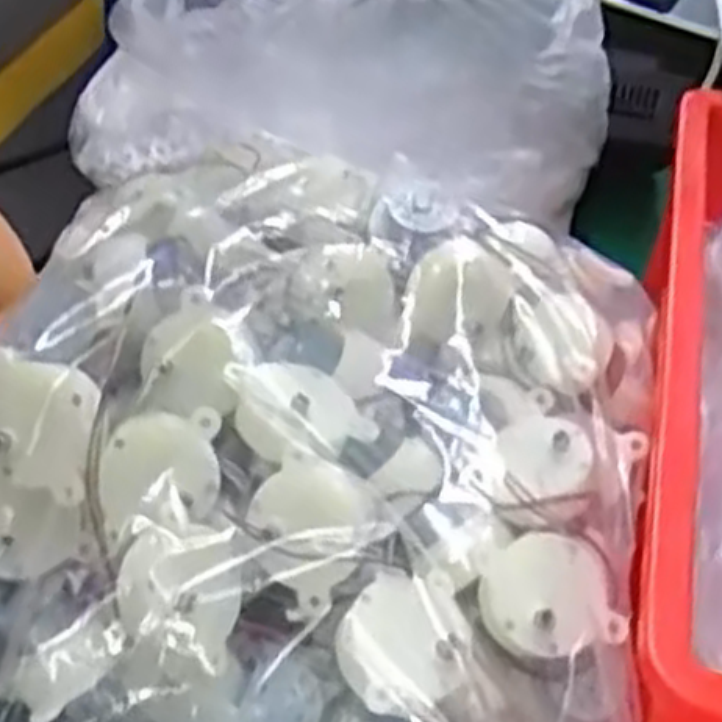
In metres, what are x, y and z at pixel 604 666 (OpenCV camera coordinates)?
(0.065, 0.081, 0.315)

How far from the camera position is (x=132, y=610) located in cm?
28.1

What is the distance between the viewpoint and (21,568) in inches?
12.03

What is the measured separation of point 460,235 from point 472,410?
8.0cm

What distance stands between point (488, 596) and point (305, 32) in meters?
0.220

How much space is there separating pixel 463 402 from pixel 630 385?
10.0cm

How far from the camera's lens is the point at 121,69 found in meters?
0.505

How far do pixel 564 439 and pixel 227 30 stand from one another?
223 mm

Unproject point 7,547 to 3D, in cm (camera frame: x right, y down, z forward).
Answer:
(-9.2, 4.8, 30.3)

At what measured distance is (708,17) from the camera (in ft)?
1.972

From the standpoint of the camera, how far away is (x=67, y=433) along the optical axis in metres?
0.299

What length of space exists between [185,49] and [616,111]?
18.8 centimetres

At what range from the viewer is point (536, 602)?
303mm

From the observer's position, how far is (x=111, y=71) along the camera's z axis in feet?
1.661

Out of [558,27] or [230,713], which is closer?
[230,713]

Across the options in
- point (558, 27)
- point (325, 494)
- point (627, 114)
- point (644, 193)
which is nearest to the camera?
point (325, 494)

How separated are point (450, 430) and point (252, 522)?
0.057 meters

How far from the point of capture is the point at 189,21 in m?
0.467

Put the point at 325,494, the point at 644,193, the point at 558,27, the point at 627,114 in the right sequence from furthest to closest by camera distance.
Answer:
the point at 644,193 → the point at 627,114 → the point at 558,27 → the point at 325,494

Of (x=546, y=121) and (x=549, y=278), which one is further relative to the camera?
(x=546, y=121)

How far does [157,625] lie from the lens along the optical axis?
279 millimetres

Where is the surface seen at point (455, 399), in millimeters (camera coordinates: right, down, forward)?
(25, 10, 316)

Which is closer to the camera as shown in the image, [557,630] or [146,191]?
[557,630]
